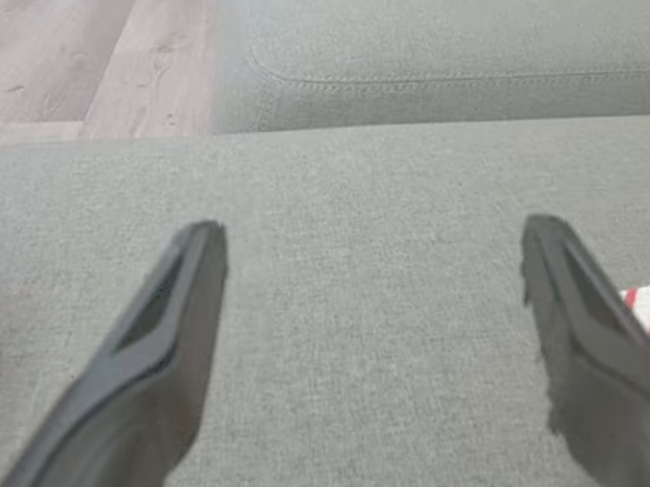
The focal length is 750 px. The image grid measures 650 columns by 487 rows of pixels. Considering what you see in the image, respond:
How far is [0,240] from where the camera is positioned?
35.8 cm

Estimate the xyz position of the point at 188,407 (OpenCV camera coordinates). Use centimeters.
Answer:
(-1.5, 1.8, 8.7)

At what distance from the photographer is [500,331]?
0.290 m

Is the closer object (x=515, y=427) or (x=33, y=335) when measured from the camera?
(x=515, y=427)

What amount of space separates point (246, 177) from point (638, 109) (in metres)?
0.400

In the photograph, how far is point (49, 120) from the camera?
4.217ft

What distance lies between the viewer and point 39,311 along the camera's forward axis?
31.3 cm

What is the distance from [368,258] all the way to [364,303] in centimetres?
3.0

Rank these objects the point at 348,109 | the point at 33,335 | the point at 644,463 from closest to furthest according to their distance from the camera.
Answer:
1. the point at 644,463
2. the point at 33,335
3. the point at 348,109

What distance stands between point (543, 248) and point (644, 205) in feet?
0.967

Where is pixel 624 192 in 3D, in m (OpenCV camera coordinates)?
(0.152, -0.026, 0.372)

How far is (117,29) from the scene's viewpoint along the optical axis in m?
1.651

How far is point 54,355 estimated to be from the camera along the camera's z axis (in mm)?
291

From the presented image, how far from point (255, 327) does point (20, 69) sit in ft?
4.433

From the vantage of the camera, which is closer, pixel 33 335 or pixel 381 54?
pixel 33 335

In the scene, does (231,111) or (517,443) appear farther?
(231,111)

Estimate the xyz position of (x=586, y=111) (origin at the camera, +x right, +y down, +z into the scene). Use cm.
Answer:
(22.6, -11.5, 63.1)

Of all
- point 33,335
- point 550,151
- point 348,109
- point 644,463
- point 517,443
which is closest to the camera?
point 644,463

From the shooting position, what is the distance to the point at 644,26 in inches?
25.96

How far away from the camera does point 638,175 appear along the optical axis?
15.24 inches

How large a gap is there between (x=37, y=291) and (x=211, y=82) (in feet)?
3.800

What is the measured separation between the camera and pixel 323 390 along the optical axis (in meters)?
0.270
